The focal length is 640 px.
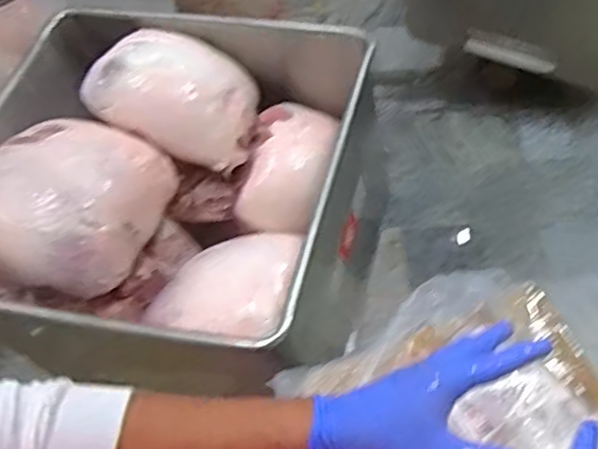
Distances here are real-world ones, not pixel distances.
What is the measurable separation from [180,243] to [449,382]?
3.178 ft

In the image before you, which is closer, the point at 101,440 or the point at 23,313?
the point at 101,440

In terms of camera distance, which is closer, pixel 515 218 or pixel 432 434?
pixel 432 434

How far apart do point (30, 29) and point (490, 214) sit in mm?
1196

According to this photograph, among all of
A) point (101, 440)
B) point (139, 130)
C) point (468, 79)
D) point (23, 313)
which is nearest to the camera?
point (101, 440)

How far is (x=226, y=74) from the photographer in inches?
49.29

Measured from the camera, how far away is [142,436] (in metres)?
0.43

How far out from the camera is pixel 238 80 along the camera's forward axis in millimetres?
1263

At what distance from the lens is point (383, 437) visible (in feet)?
1.42

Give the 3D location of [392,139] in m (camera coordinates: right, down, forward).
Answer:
(0.292, -0.264, 1.980)

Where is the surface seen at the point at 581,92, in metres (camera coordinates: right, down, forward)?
(0.815, -0.385, 1.764)

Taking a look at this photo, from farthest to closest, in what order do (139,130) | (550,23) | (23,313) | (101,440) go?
(550,23) > (139,130) > (23,313) > (101,440)

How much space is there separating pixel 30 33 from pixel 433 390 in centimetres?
128.5

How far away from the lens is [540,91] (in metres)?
1.84

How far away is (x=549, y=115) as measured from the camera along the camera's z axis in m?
1.90

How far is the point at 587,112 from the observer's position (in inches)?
74.82

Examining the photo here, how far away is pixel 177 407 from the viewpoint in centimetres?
44.6

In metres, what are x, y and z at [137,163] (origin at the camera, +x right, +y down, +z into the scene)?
(-0.263, -0.101, 1.154)

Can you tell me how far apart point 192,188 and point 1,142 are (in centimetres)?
32.2

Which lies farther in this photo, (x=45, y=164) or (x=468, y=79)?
(x=468, y=79)

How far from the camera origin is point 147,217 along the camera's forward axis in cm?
113.6

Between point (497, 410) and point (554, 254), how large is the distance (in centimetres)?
119.9

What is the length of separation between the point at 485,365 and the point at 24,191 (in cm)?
84.5
